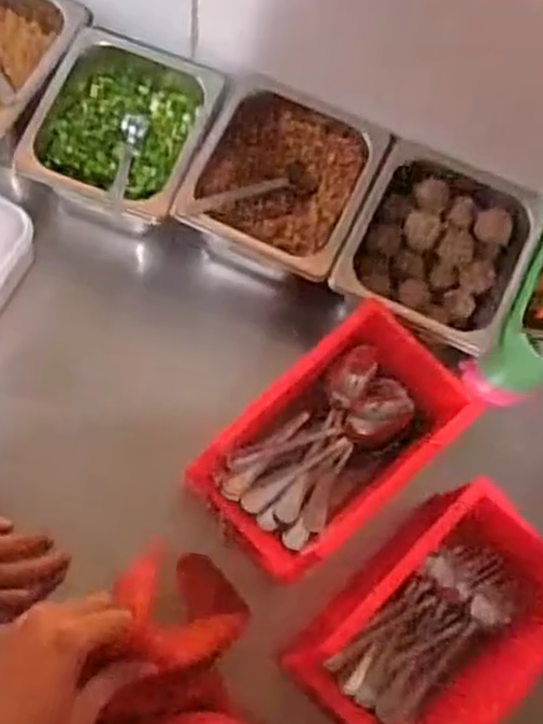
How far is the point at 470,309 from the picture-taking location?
78.5cm

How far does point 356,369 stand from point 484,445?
0.42 meters

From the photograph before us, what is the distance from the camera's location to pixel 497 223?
78.3cm

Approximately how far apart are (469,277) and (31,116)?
452 mm

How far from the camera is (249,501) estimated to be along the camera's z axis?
726 mm

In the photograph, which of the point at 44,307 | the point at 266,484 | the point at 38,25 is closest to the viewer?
the point at 266,484

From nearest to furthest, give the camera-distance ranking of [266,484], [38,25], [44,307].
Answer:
[266,484], [38,25], [44,307]

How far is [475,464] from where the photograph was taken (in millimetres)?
1108

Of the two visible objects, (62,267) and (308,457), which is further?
(62,267)

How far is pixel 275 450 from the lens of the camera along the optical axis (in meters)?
0.74

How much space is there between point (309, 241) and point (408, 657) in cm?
39.1

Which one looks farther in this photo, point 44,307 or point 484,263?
point 44,307

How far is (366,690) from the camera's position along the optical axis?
0.69 m

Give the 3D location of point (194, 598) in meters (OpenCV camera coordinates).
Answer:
(-0.071, 0.216, 0.696)

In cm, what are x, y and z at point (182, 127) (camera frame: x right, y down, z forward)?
(-9.2, -23.5, 79.0)

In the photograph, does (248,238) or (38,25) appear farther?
(38,25)

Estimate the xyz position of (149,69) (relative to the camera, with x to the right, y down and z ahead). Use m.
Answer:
(-0.129, -0.305, 0.819)

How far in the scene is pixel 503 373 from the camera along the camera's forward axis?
2.572 feet

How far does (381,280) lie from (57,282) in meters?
0.37

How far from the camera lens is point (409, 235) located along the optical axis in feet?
2.60

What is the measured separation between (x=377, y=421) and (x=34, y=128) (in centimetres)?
42.7

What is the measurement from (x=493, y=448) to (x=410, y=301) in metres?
0.39

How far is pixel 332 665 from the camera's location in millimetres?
699
